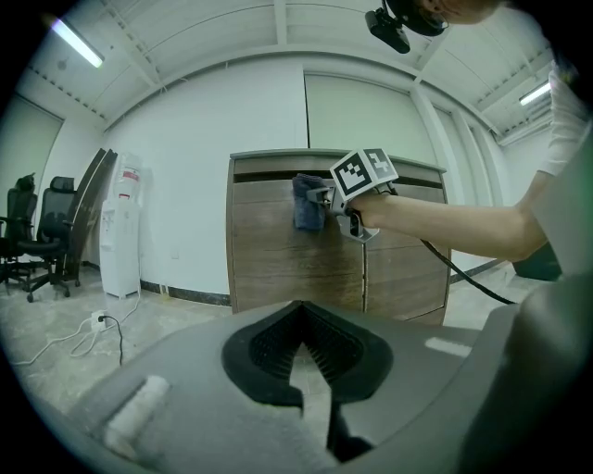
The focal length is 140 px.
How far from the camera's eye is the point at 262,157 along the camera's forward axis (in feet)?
1.199

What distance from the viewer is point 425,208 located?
0.171m

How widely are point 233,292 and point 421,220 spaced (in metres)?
0.447

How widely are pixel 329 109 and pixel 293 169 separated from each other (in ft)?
4.306

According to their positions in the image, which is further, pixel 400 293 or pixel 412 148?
pixel 412 148

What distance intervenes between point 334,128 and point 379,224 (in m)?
1.294

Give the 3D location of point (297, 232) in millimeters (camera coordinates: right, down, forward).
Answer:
(-1, -4, 361)

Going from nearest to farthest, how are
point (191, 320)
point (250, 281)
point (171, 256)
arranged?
point (250, 281) → point (191, 320) → point (171, 256)

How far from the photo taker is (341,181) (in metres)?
0.218

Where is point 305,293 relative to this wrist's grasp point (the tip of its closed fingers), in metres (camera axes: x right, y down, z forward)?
(0.011, 0.106, 0.245)

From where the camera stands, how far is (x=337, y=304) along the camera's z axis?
1.164 feet

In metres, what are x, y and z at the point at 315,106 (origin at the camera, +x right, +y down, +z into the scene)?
(0.171, -1.271, 1.085)

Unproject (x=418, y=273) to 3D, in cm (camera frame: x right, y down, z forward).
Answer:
(38.5, 12.7, 35.7)

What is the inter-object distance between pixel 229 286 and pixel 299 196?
308mm

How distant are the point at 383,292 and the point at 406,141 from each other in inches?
64.19

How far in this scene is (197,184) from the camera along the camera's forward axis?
0.891 m

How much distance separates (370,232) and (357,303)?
224mm

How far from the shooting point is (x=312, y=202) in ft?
1.121

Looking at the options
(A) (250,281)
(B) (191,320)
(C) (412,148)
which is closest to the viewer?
(A) (250,281)

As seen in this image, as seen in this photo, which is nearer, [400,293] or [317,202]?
[317,202]

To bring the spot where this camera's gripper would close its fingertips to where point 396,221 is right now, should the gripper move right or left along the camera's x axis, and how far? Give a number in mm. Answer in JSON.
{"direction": "right", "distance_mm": 153}

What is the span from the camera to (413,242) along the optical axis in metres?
0.362

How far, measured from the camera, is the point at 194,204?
2.906 feet

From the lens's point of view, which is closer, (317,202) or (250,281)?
(317,202)

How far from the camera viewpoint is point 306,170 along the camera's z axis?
14.43 inches

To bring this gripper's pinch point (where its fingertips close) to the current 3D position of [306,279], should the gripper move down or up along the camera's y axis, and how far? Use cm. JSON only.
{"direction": "down", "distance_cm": 6.5}

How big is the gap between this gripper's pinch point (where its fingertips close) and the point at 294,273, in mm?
252
